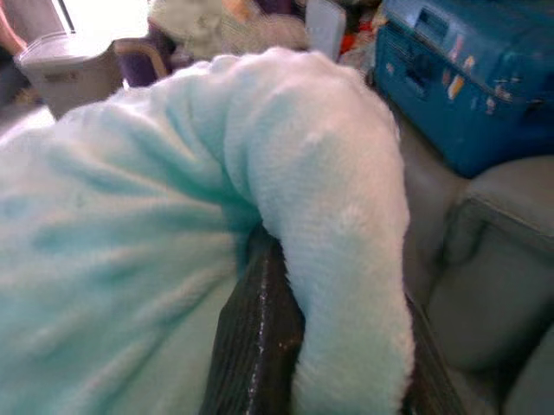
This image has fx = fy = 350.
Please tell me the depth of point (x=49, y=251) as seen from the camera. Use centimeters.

~8.9 centimeters

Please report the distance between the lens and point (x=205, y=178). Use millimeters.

~103 millimeters

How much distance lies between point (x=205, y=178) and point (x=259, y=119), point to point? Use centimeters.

~2.8 centimeters

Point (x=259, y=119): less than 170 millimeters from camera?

Yes

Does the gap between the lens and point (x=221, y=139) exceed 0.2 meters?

No

